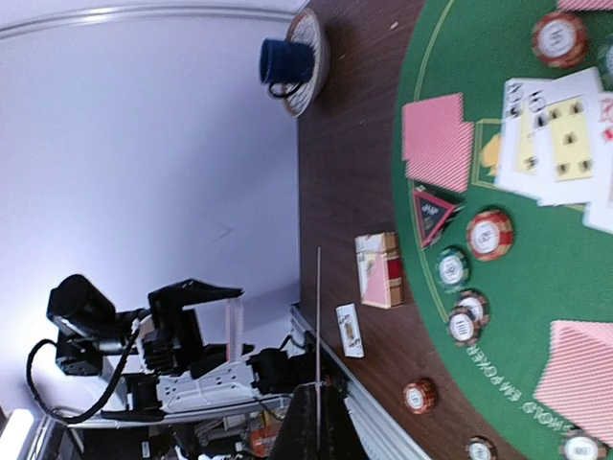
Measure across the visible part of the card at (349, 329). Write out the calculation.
Actual size ≈ 8.9 cm
Edges: (344, 304), (355, 356)
Size in the image = sqrt((355 - 344)^2 + (356 - 304)^2) = 53 px
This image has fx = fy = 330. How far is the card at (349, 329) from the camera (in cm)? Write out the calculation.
Distance = focal length * actual size / size in the image = 330 * 8.9 / 53 = 55.4 cm
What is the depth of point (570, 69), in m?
0.155
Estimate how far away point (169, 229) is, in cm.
68.4
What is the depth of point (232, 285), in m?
0.759
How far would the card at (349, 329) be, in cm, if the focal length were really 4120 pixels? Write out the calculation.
Distance = focal length * actual size / size in the image = 4120 * 8.9 / 53 = 691.8 cm
